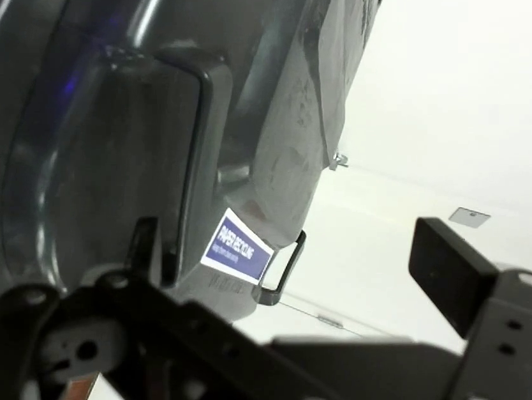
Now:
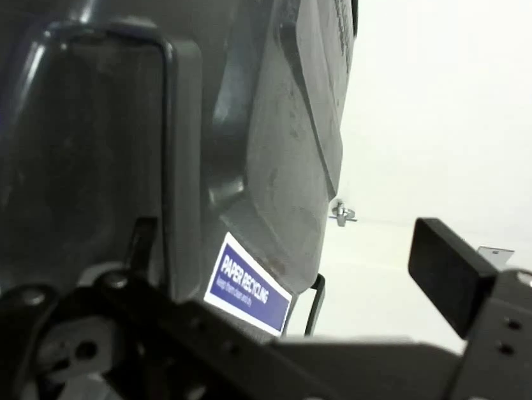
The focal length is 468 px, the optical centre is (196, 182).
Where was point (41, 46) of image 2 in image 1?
[96, 66]
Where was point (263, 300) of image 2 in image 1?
[248, 256]
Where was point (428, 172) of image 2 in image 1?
[427, 130]
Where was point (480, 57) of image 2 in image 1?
[502, 27]
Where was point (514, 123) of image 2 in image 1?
[520, 97]
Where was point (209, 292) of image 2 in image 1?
[205, 256]
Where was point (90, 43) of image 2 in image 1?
[138, 64]
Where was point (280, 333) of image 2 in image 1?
[259, 281]
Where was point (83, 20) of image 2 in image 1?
[135, 45]
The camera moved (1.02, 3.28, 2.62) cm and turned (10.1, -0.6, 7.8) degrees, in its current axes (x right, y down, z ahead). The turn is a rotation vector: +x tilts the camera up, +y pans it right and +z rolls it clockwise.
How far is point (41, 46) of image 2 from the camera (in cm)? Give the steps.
Match in image 1: (96, 66)
Lens distortion: small
Corrected for the turn = (96, 66) rotated by (-10.1, 0.6, -7.8) degrees = (95, 164)
Parallax in y = 164 - 46 = 118 px
Pixels from centre = 164 - 182 = -18 px
Depth = (focal length * move down - pixels from centre * move ahead) / parallax = (468 * 3.28 - (-18) * 2.62) / 118 = (1535.04 - (-47.16)) / 118 = 1582.2 / 118 = 13.4 cm
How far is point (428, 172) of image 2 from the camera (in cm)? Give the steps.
Match in image 1: (427, 130)
Lens distortion: small
Corrected for the turn = (427, 130) rotated by (-10.1, 0.6, -7.8) degrees = (427, 181)
Parallax in y = 181 - 172 = 9 px, too small to triangulate
Estimated depth ≈ 150.6 cm
